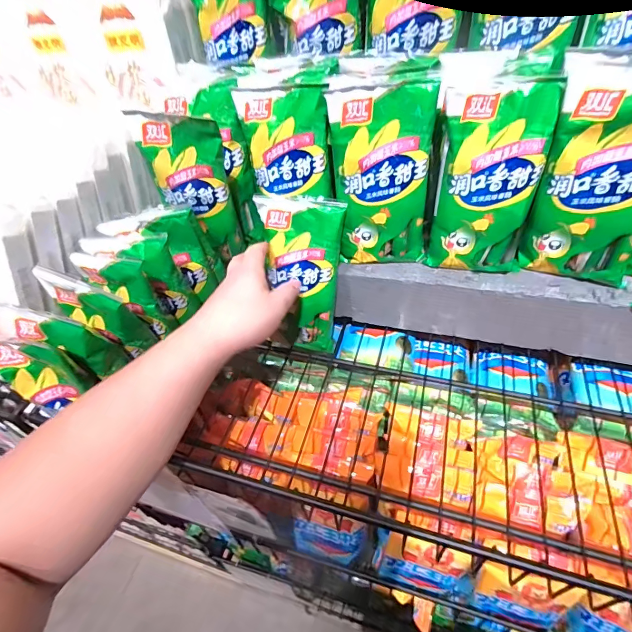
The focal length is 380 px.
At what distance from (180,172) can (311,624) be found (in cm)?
127.8

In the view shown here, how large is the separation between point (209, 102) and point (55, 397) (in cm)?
33.2

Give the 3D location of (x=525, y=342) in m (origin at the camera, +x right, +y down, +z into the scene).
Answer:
(0.266, 0.032, 0.471)

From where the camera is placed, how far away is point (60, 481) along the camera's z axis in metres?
0.265

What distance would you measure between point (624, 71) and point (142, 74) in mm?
511

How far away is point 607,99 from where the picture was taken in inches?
11.35

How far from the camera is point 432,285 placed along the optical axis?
436mm

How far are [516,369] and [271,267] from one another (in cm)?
36.0

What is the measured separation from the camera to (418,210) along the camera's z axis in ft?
1.333

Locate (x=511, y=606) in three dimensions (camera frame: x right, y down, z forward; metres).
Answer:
(0.228, 0.335, 0.450)

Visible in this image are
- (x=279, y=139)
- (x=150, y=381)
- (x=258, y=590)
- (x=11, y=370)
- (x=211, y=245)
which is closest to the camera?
(x=150, y=381)

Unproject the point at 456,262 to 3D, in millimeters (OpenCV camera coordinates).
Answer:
(160, -62, 421)

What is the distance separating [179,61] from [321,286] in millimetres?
323

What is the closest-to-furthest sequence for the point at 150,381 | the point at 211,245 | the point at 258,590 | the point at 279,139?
the point at 150,381 < the point at 279,139 < the point at 211,245 < the point at 258,590

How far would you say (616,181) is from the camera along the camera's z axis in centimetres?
31.7

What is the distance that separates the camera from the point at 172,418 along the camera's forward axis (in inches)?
12.41

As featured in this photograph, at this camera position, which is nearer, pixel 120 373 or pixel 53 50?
pixel 120 373

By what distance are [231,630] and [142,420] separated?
3.807 ft

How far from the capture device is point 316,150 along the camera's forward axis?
39.8 cm

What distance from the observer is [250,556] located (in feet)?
2.805

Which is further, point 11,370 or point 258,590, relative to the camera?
point 258,590

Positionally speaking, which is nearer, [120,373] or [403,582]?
[120,373]

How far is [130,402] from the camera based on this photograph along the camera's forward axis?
29.3cm
